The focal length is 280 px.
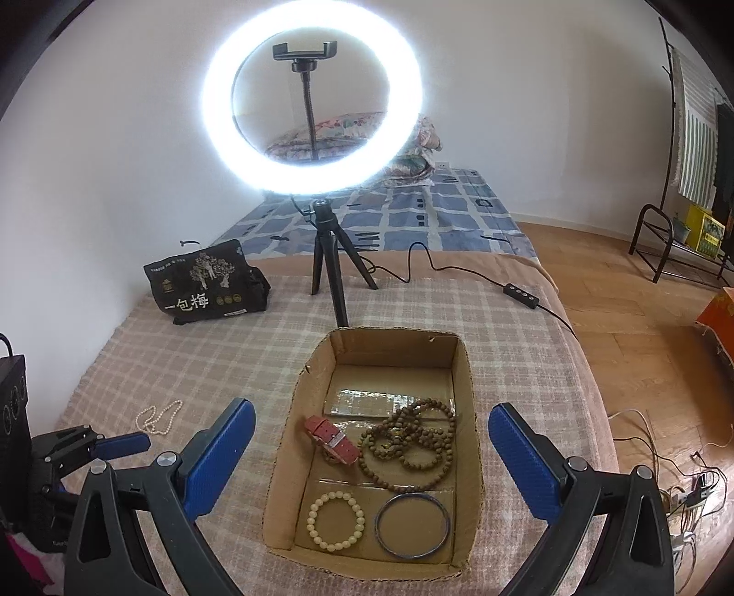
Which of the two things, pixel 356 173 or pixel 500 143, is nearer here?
pixel 356 173

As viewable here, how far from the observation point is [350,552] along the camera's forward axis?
19.8cm

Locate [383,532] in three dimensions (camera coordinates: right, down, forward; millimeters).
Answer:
(14, 202, 212)

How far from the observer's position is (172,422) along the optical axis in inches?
12.68

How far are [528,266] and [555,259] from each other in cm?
87.6

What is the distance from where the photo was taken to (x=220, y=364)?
405 millimetres

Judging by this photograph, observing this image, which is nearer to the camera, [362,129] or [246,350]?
[246,350]

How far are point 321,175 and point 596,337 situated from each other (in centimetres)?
101.2

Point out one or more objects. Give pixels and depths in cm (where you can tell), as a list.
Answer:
- black tripod [330,275]: 41.2 cm
- cream round-bead bracelet [336,521]
- red leather-strap watch [333,443]: 24.1 cm
- open brown cardboard box [464,381]: 29.0 cm
- thin dark blue smooth bangle [412,526]

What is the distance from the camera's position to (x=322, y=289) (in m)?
0.53

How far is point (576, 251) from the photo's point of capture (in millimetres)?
1220

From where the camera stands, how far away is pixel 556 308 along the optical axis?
1.414 ft

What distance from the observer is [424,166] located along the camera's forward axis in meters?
1.00

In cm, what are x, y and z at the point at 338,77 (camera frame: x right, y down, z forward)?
(-16.8, -131.2, 110.8)

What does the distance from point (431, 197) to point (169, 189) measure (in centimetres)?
88.9

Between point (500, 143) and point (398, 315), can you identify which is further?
point (500, 143)

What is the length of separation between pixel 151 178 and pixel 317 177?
639 mm

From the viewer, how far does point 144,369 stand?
0.40m
